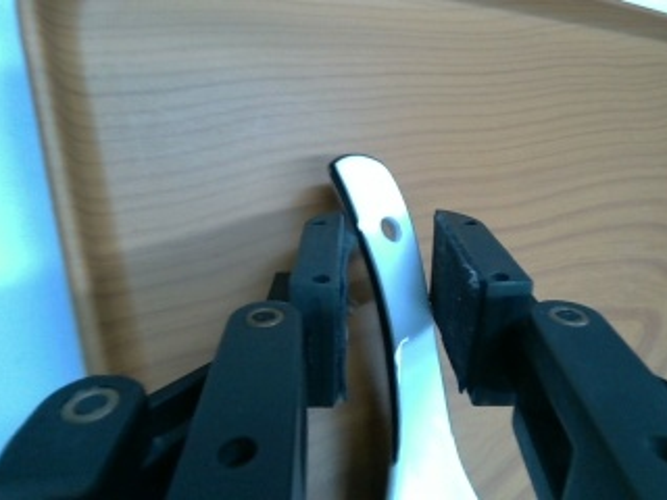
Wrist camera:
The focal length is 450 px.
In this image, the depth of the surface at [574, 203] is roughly 17 centimeters.
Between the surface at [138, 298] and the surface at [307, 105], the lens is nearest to the surface at [138, 298].
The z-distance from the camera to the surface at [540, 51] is 18 centimeters.
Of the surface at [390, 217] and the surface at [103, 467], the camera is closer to the surface at [103, 467].
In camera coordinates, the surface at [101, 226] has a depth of 9 centimeters.
